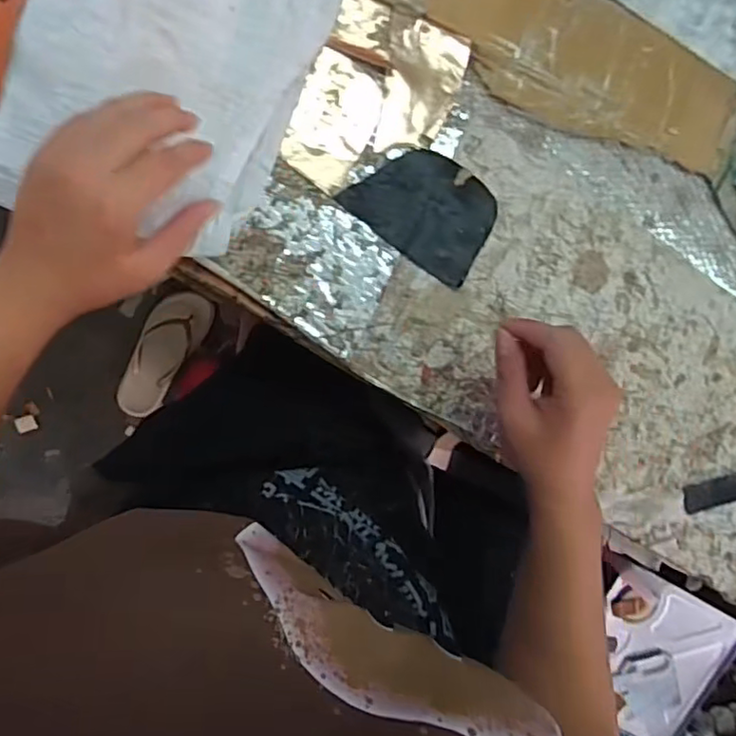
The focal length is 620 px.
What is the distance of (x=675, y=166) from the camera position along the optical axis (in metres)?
0.52

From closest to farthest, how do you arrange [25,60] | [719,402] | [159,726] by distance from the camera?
[159,726] → [25,60] → [719,402]

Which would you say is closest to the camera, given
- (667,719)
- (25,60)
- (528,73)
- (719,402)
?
(25,60)

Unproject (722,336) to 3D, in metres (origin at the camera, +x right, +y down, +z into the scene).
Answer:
(0.294, -0.025, 0.539)

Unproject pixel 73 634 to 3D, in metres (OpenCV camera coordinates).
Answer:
(-0.111, 0.100, 0.223)

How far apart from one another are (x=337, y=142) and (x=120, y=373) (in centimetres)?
80.6

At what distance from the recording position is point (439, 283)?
490 mm

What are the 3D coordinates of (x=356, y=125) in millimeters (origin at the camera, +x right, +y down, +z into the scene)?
(-10, -181, 473)

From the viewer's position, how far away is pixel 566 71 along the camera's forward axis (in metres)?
0.50

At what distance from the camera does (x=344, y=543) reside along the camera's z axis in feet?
1.50

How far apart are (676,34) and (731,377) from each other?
27.8 centimetres

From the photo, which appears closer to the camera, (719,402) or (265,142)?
(265,142)

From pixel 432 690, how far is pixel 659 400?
0.35 meters

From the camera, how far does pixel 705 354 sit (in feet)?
1.76

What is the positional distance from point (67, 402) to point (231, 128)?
2.817 ft

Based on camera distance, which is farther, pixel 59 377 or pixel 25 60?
pixel 59 377

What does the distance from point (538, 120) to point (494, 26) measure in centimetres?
7.6

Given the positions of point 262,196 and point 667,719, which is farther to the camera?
point 667,719

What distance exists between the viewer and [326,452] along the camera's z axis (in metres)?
0.55

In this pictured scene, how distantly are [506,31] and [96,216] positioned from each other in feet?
1.11

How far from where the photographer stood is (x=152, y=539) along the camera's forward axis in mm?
286

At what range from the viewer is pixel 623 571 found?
98.9 cm

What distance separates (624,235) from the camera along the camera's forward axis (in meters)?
0.52
